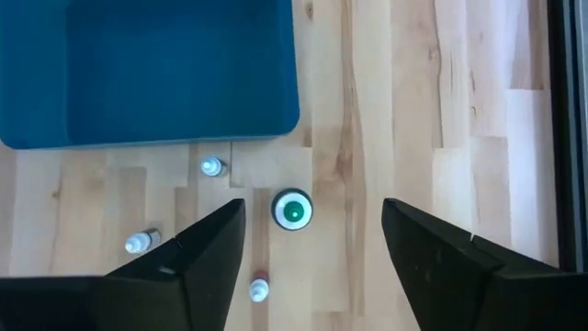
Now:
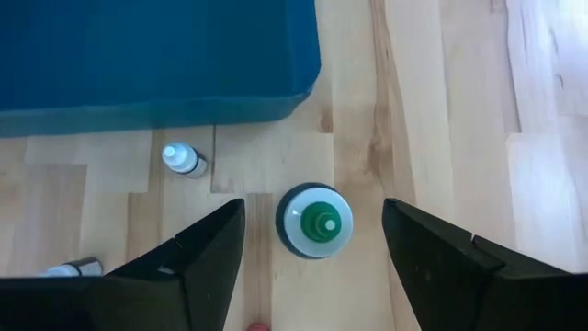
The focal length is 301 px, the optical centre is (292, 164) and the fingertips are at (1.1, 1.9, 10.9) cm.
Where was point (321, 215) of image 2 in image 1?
[293, 209]
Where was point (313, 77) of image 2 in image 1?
[295, 123]
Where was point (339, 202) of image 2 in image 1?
[304, 202]
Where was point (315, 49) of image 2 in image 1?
[296, 103]
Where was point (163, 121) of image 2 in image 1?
[199, 142]
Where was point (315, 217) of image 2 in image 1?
[290, 209]
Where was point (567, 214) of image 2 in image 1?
[468, 204]
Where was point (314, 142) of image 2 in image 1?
[299, 154]
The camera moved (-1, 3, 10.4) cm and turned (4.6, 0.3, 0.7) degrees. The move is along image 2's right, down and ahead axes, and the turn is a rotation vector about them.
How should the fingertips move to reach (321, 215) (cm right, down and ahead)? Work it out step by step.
In image 1: (293, 209)
Lens distortion: small
With the camera's turn undone = (293, 209) rotated by (-4.6, -0.3, -0.7) degrees = (292, 234)
Parallax in x = 292 − 321 = -29 px
Pixels from centre = 292 − 292 = 0 px
Depth = (focal length × move right − pixels from centre × move ahead) ÷ parallax = (301 × (-1) − 0 × 10.4) ÷ (-29) = (-301 − 0) ÷ (-29) = -301 ÷ (-29) = 10.4 cm
Right of the camera = (x − centre x) × depth ÷ focal length = (321 − 292) × 10.4 ÷ 301 = 1.0 cm
Down from the camera = (y − centre y) × depth ÷ focal length = (215 − 164) × 10.4 ÷ 301 = 1.8 cm
Offset = (right, down, depth) − fingertips = (1.0, 1.8, 10.4) − (1.1, 1.9, 10.9) = (-0.1, -0.1, -0.5) cm
Would closing now pinch that exact spot? yes
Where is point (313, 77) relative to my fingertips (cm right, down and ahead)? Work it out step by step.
In image 1: (295, 123)
Lens distortion: small
With the camera's turn undone = (295, 123) rotated by (-4.6, -0.3, -0.7) degrees = (293, 147)
Parallax in y = 147 − 77 = 70 px
Pixels from centre = 147 − 164 = -17 px
Depth = (focal length × move down − pixels from centre × move ahead) ÷ parallax = (301 × 3 − (-17) × 10.4) ÷ 70 = (903 − (-176.8)) ÷ 70 = 1079.8 ÷ 70 = 15.4 cm
Right of the camera = (x − centre x) × depth ÷ focal length = (313 − 292) × 15.4 ÷ 301 = 1.1 cm
Down from the camera = (y − centre y) × depth ÷ focal length = (77 − 164) × 15.4 ÷ 301 = -4.5 cm
Offset = (right, down, depth) − fingertips = (1.1, -4.5, 15.4) − (1.1, 1.9, 10.9) = (0.0, -6.4, 4.5) cm
Would closing now pinch that exact spot? no
